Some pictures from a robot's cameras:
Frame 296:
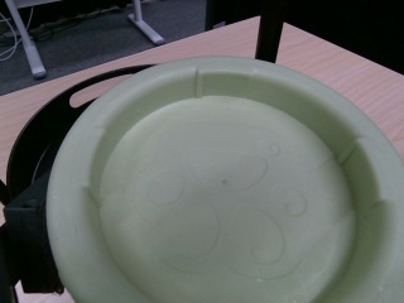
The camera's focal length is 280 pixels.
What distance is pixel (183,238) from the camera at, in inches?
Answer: ~3 in.
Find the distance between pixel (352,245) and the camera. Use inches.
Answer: ~3 in.
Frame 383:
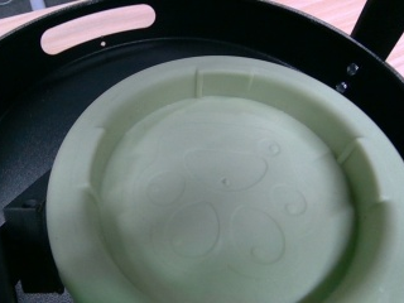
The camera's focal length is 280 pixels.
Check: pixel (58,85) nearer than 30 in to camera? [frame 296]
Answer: Yes.
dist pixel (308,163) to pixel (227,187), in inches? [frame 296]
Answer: ~1 in.
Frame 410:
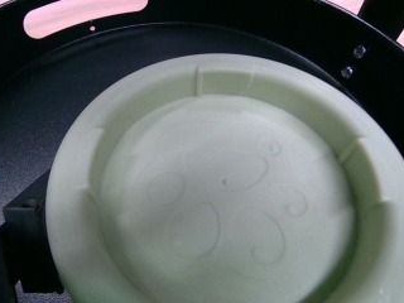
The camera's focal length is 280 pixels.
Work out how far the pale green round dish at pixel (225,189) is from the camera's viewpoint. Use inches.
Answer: ~3 in.
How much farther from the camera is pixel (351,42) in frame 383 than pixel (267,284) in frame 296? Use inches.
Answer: 4 in.
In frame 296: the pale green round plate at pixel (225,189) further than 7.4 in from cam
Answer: No.
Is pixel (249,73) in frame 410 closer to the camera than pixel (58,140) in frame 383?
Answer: Yes.
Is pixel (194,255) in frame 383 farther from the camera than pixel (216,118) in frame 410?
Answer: No.
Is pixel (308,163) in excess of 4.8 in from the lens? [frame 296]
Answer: No.
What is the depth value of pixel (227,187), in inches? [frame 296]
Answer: ~3 in.
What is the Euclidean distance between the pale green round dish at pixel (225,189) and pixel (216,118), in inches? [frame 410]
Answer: ~1 in.
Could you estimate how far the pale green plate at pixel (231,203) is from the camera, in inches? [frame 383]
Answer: ~3 in.
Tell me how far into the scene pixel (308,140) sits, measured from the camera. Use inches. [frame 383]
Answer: ~3 in.
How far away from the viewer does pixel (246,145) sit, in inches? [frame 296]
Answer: ~3 in.
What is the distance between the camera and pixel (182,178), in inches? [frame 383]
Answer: ~3 in.
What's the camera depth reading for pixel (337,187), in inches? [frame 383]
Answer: ~3 in.
